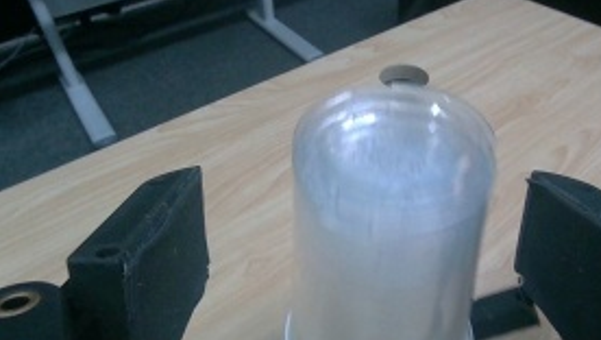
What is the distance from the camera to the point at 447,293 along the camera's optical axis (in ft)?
0.430

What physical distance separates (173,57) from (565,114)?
1541 mm

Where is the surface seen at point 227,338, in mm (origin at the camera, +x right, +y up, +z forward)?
(-44, -101, 281)

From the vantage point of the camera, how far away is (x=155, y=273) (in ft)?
0.252

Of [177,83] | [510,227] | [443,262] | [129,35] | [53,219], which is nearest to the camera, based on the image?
[443,262]

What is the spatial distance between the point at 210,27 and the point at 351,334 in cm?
190.8

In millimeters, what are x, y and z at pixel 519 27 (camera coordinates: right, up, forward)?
(257, 168, 549)

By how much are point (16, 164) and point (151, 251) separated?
1.501 m

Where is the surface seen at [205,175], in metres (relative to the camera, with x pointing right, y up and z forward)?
(-0.077, -0.005, 0.391)

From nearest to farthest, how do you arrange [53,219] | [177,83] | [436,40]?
[53,219]
[436,40]
[177,83]

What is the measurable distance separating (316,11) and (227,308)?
71.92 inches

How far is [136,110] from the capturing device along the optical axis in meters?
1.512

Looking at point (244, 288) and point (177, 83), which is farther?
point (177, 83)

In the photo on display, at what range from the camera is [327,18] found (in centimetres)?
191.5

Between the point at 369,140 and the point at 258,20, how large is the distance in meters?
1.852

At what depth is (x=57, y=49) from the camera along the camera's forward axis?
1507mm

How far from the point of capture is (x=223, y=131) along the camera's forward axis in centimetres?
43.3

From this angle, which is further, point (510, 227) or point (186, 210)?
point (510, 227)

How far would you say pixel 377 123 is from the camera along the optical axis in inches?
4.99

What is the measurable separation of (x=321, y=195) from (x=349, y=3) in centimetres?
204.0

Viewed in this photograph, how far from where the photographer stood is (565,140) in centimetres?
39.5

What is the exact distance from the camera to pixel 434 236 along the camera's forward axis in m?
0.115

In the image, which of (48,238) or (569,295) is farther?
(48,238)
